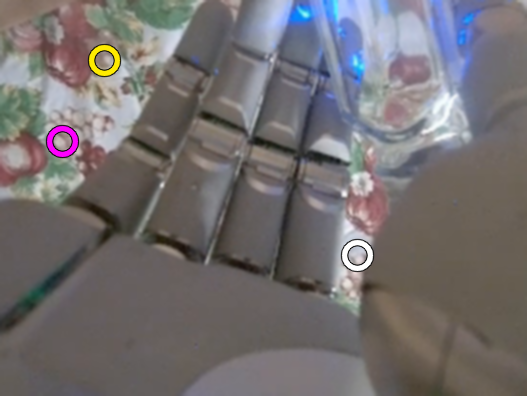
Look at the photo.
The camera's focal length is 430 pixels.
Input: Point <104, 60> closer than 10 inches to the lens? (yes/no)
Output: No.
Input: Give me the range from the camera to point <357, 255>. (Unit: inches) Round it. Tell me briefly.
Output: About 23 inches.
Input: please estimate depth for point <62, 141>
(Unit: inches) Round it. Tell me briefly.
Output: Looks like 23 inches.
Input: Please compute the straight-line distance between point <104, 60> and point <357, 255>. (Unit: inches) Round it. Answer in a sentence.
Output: It's about 16 inches.
